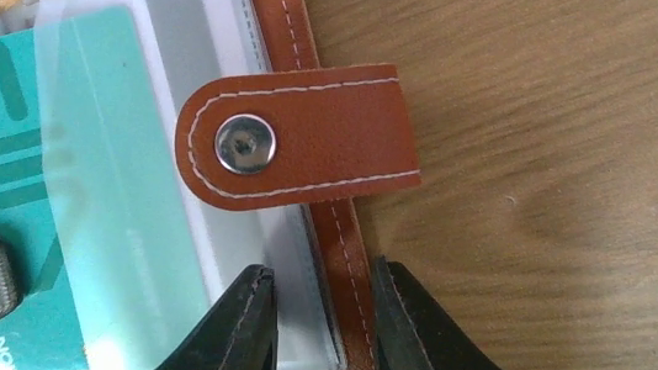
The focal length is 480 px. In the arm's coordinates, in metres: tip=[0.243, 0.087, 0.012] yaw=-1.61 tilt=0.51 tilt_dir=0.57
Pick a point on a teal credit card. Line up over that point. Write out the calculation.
Teal credit card: pixel (15, 176)
Going straight down, the gripper lands at: (324, 292)
Gap right in the picture ≈ -0.069 m
Gap up in the picture ≈ 0.021 m
Picture right, in the arm's axes = (cos(yaw), sin(yaw)) = (cos(-1.61), sin(-1.61)) = (-0.039, -0.999)
Picture up, in the arm's axes = (-sin(yaw), cos(yaw)) = (0.999, -0.039)
Move = gap right × picture right + gap up × picture up = -0.069 × (-0.039, -0.999) + 0.021 × (0.999, -0.039) = (0.024, 0.068) m
Goal = tip + move = (0.243, 0.087) + (0.024, 0.068) = (0.267, 0.155) m
Length of the move = √(0.024² + 0.068²) = 0.072 m
Already lined up (within 0.02 m)? 0.072 ≥ 0.02, so no
